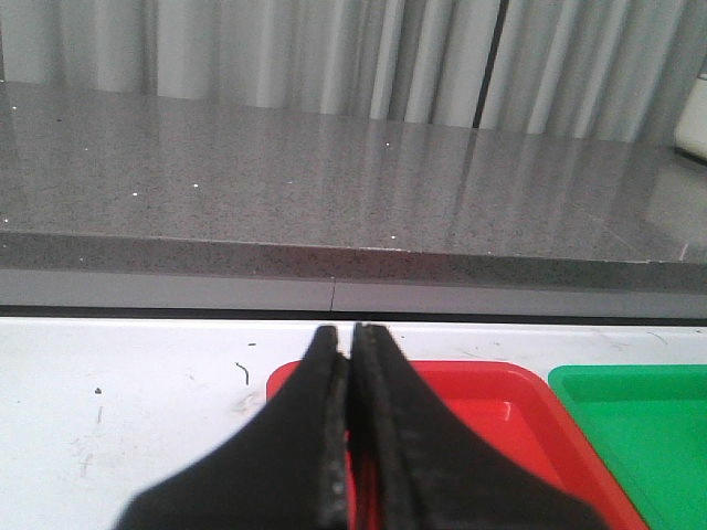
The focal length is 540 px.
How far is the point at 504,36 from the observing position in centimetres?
117.9

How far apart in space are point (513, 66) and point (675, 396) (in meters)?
0.850

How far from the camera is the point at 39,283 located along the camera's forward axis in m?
0.558

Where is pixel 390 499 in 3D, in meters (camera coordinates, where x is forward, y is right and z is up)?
(0.069, 0.005, -0.033)

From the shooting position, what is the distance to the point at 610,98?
1.308 m

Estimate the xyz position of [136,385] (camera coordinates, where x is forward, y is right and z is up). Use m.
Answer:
(0.492, -0.197, -0.131)

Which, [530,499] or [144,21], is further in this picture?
[144,21]

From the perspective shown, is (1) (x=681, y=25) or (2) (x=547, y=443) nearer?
(2) (x=547, y=443)

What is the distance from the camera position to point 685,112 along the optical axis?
4.176ft

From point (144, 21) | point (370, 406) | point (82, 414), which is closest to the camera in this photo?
point (370, 406)

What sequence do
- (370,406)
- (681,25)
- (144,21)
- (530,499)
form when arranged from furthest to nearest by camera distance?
(681,25) > (144,21) > (370,406) > (530,499)

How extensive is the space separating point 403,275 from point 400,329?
0.066 meters

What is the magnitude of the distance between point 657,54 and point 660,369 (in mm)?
958

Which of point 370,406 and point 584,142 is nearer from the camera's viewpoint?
point 370,406

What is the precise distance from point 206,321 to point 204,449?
0.184 m

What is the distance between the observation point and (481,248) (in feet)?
2.074

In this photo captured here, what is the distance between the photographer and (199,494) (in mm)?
62

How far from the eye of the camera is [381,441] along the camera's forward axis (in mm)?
79

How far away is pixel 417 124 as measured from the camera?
1.214 m

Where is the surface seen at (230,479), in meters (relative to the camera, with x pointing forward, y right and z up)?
(0.065, -0.015, -0.028)

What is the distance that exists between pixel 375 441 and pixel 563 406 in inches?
18.24

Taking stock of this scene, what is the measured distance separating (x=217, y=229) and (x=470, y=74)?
810 mm

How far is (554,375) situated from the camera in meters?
0.532
